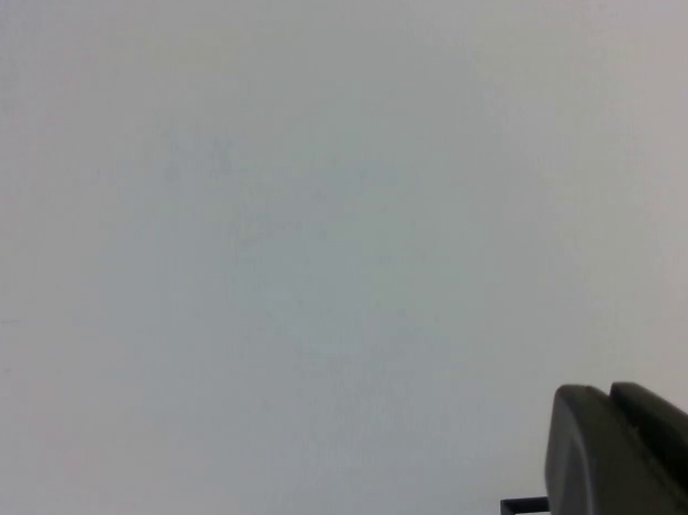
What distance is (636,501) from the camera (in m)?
0.078

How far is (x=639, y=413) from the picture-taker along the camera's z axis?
0.100 m

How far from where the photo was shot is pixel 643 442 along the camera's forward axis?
93mm

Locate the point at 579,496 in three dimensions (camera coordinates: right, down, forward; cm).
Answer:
(3.4, 3.5, 9.7)

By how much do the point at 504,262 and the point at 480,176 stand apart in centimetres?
4.2

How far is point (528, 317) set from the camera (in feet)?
1.021

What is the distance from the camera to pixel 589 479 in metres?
0.087

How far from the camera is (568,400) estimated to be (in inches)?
4.25

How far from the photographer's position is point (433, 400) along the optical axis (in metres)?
0.309

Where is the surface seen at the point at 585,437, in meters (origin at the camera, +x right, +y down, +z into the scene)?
(0.034, 0.025, 0.094)

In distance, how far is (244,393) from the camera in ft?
1.005

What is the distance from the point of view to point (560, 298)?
12.28 inches

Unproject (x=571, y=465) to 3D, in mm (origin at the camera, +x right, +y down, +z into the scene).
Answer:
(35, 32, 103)
